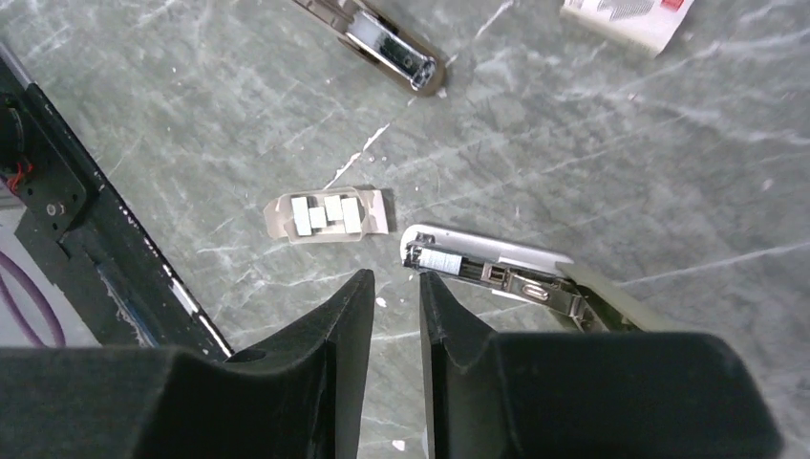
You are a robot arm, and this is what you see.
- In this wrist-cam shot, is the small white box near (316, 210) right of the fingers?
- no
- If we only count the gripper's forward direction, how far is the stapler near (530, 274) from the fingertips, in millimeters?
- around 41 millimeters
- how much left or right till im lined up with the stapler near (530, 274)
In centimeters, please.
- 6.8 centimeters to the right
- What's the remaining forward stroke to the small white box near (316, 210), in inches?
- around 4.3 inches
